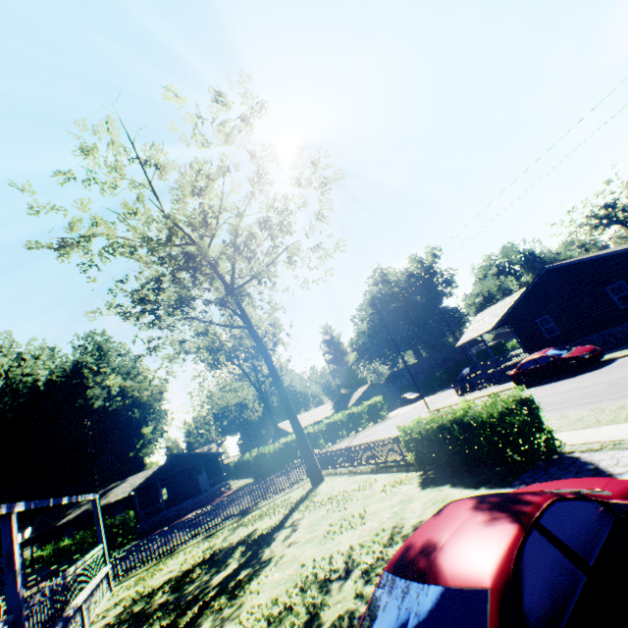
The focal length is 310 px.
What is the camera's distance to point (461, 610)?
2467 mm

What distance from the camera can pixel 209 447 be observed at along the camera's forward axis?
4834cm

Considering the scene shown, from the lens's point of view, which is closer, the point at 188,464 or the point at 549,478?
the point at 549,478

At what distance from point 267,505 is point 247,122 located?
22.0 meters

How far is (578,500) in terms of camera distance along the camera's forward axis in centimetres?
342

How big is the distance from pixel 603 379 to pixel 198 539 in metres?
22.2

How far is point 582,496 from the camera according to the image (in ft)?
11.5

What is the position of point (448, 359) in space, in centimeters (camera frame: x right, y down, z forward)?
(3126, 1057, 7275)

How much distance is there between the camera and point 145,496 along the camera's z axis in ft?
132

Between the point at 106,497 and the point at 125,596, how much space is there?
34.2m

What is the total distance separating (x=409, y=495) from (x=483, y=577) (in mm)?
8602

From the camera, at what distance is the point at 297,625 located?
5844mm

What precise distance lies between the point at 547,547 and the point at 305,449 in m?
17.9

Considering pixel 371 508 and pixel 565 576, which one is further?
pixel 371 508

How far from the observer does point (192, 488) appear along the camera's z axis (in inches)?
1668

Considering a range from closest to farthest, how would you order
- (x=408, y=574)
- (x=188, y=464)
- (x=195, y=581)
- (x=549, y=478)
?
(x=408, y=574) → (x=549, y=478) → (x=195, y=581) → (x=188, y=464)

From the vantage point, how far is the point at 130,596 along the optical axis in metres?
12.6

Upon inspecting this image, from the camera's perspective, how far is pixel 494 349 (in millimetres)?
58188

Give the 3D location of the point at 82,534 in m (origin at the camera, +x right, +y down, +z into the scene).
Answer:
(-20.65, 19.69, 28.06)

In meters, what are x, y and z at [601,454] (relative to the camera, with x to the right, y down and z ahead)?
(6.65, 3.26, 7.28)

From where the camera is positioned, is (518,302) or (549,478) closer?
(549,478)

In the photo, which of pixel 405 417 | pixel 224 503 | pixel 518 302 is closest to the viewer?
pixel 224 503

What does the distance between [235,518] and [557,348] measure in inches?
868
